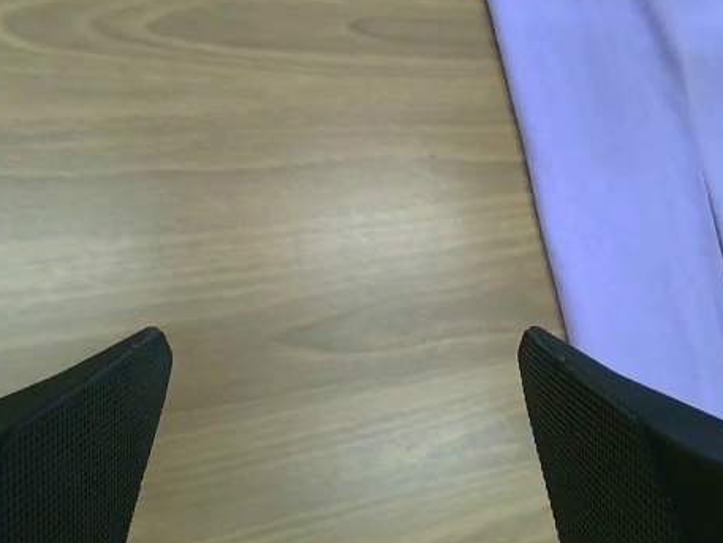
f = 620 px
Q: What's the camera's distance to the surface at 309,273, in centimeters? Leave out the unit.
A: 29.0
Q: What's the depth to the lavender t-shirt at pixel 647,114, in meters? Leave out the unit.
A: 0.362
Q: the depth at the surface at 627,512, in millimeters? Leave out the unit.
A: 90
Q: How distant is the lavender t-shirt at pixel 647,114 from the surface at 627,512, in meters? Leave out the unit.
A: 0.328
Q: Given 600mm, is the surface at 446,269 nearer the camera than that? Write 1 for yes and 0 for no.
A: 1
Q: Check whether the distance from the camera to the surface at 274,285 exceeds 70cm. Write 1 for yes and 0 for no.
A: 0
